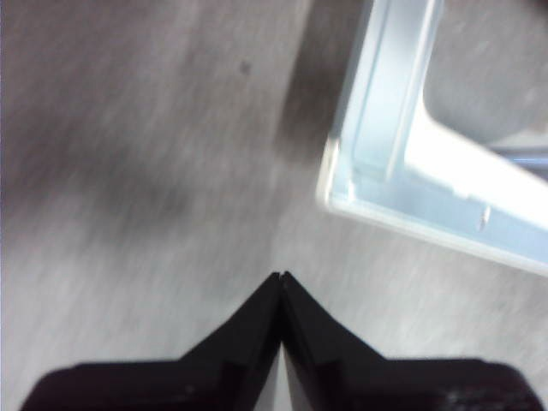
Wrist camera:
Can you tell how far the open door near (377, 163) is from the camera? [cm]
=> 13.2 centimetres
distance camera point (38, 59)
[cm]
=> 12.4 centimetres
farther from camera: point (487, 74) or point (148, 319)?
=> Point (487, 74)
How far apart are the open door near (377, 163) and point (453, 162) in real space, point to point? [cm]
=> 4.3 centimetres
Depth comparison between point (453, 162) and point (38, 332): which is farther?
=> Point (453, 162)
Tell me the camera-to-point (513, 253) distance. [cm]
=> 18.5 centimetres
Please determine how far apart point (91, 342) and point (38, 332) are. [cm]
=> 1.8 centimetres
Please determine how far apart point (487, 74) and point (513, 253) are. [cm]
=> 11.2 centimetres
